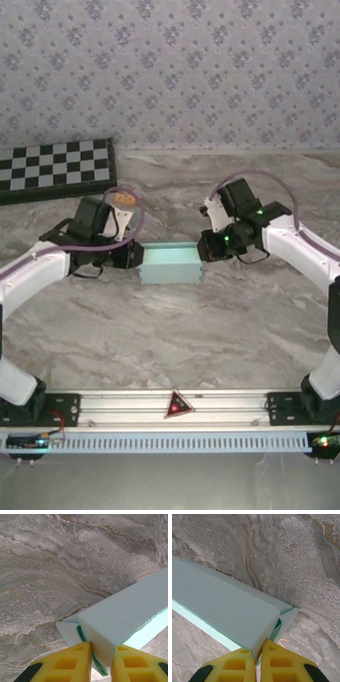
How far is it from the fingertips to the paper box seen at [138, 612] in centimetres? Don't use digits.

Four centimetres.

